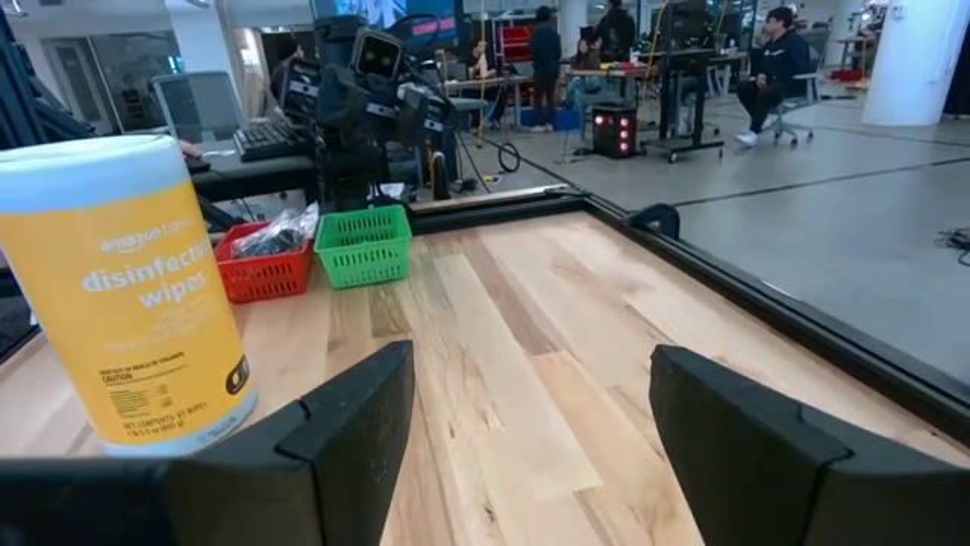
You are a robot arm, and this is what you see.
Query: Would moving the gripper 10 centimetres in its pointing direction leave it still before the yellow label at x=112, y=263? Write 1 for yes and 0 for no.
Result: 1
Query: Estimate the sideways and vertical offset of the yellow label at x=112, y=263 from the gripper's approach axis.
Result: Move the gripper 23.6 centimetres to the left and 4.1 centimetres down.
